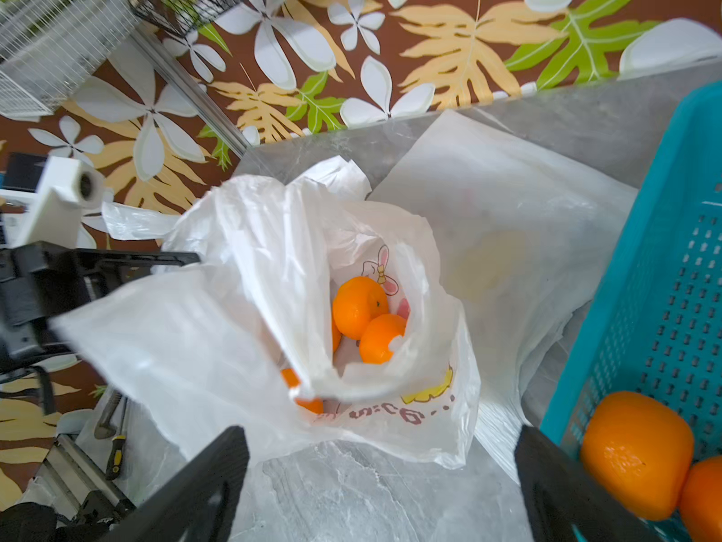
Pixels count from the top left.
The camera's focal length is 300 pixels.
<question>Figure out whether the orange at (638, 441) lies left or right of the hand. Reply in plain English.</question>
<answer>Relative to my fingers, the orange at (638, 441) is on my right.</answer>
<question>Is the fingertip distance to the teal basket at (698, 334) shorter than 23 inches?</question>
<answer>Yes</answer>
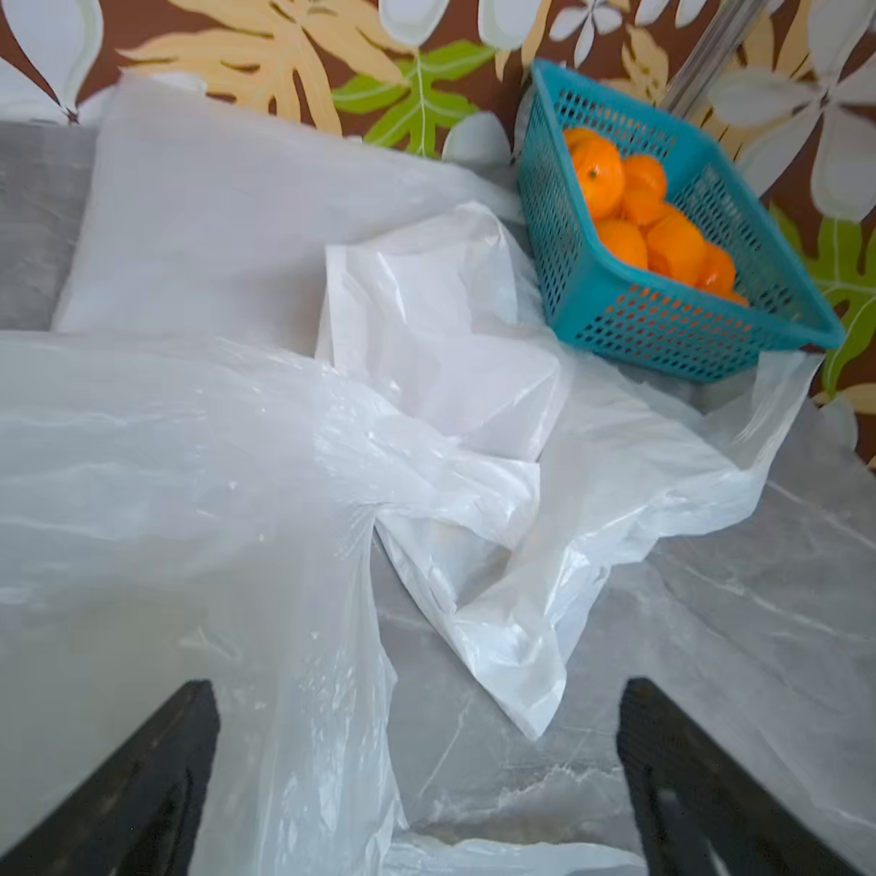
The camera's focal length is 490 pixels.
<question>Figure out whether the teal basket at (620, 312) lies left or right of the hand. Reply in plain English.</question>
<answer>Relative to my fingers, the teal basket at (620, 312) is on my right.</answer>
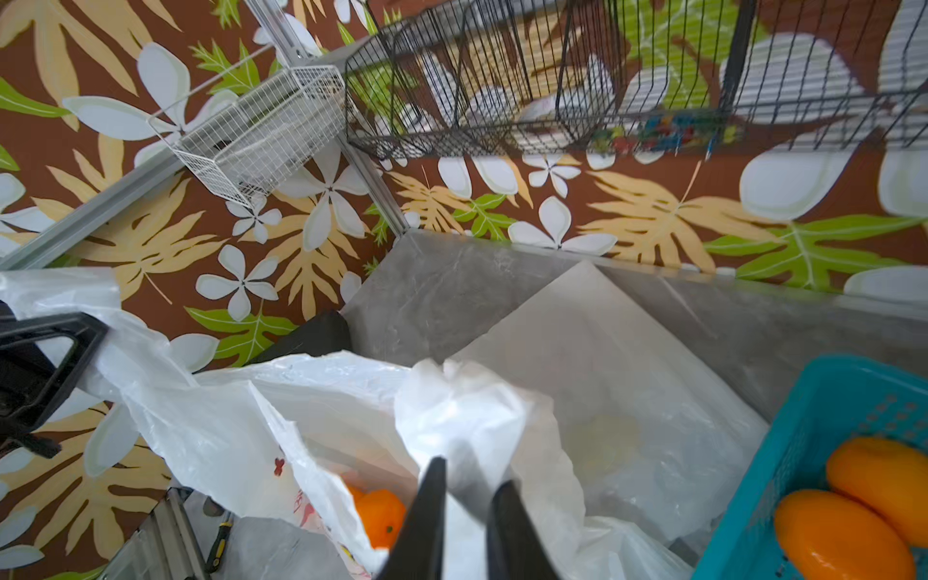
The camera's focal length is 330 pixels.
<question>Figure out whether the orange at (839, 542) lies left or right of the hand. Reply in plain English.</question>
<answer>Relative to my fingers, the orange at (839, 542) is on my right.</answer>
